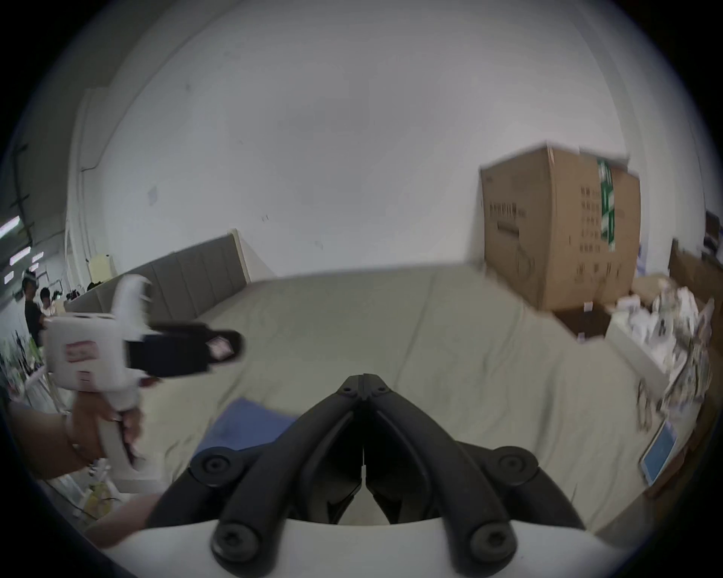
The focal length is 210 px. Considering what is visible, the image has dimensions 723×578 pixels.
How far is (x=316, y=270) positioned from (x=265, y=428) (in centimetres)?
103.3

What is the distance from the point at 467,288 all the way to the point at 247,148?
1453 mm

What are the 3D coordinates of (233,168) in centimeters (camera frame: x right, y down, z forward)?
(-83.5, -79.2, 109.2)

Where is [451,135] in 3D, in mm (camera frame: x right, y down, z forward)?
(463, -787, 846)

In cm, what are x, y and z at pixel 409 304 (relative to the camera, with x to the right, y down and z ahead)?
(16.2, 5.1, 70.5)

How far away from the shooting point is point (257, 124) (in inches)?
37.63

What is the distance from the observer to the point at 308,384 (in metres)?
0.426

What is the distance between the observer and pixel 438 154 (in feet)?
2.966

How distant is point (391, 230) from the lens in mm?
1107

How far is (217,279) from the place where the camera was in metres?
1.075

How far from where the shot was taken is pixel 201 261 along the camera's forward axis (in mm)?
961

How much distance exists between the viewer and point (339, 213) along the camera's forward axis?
44.01 inches

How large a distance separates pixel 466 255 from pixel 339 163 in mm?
850

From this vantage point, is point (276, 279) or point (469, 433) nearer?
point (469, 433)

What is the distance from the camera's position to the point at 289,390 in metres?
0.412

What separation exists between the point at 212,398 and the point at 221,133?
1.578 m

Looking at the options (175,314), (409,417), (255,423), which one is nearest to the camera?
(409,417)

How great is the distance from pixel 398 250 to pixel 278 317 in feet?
2.336

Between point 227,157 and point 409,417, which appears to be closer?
point 409,417

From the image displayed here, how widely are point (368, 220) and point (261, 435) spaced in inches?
41.28

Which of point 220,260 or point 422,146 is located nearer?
point 422,146

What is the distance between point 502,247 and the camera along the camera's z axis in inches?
30.97

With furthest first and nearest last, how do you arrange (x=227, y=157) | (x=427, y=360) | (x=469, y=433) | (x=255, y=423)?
(x=227, y=157) → (x=427, y=360) → (x=255, y=423) → (x=469, y=433)
